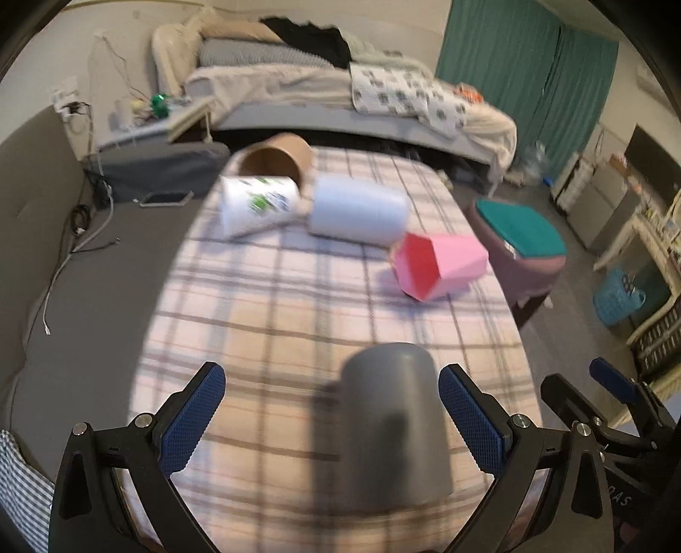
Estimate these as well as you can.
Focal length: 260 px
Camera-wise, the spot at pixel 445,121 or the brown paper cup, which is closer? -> brown paper cup
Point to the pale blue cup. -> 357,210
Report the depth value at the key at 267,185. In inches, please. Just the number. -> Not in the image.
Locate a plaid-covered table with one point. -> 276,323
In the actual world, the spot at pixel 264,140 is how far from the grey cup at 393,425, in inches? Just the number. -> 64.4
